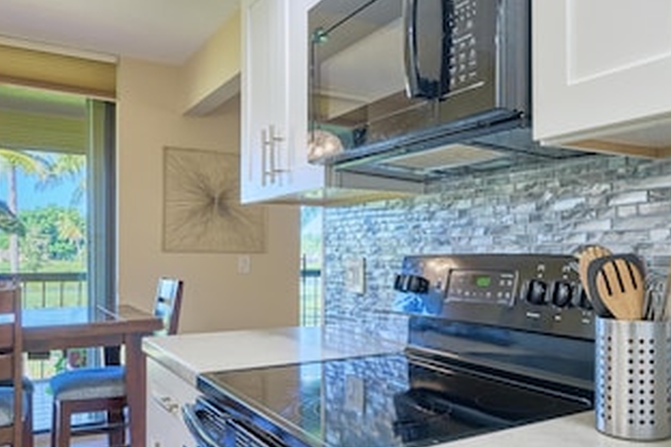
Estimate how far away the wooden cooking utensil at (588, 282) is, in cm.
97.3
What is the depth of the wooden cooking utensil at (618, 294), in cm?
93.3
